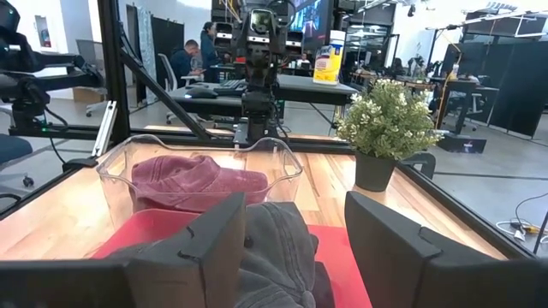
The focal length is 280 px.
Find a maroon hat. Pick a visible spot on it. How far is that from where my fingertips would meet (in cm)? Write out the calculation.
Where the fingertips would meet: at (298, 203), depth ≈ 10.9 cm
Maroon hat: at (183, 184), depth ≈ 36.0 cm
Ahead = object depth - fingertip depth = 36.0 - 10.9 = 25.1 cm
Right of the fingertips ≈ -12.4 cm
Down from the fingertips ≈ 1.9 cm
Distance = sqrt(ahead^2 + right^2 + down^2) = sqrt(25.1^2 + (-12.4)^2 + 1.9^2) = 28.1 cm
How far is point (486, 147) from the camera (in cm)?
389.9
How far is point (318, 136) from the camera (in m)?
0.89
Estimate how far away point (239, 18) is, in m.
0.54
